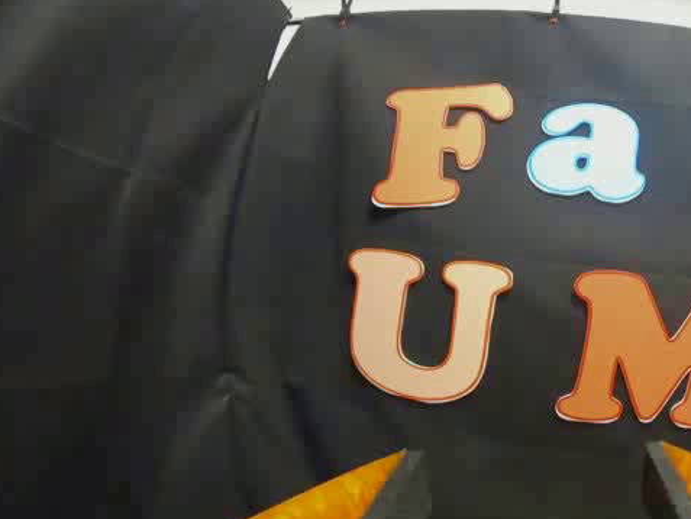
what depth is point column 199, row 115 at
Use centimeters. Digits only.
=> 89.2
Would you say point column 138, row 123 or point column 390, row 110 is farther from the camera?
=> point column 390, row 110
What depth does the camera see point column 351, row 38 at? Use centimeters. Digits only.
=> 111.4
Which object has the greater depth, point column 677, row 279 or point column 233, row 50?
=> point column 233, row 50
how far between point column 677, row 279 and point column 138, row 123
Use centimeters. Digits only.
=> 100.1
Report the depth value at point column 491, row 350. Use centimeters. Digits only.
=> 73.7
Straight-line distance, point column 233, row 50 to point column 491, row 350? Use centimeters. Digits only.
=> 92.4
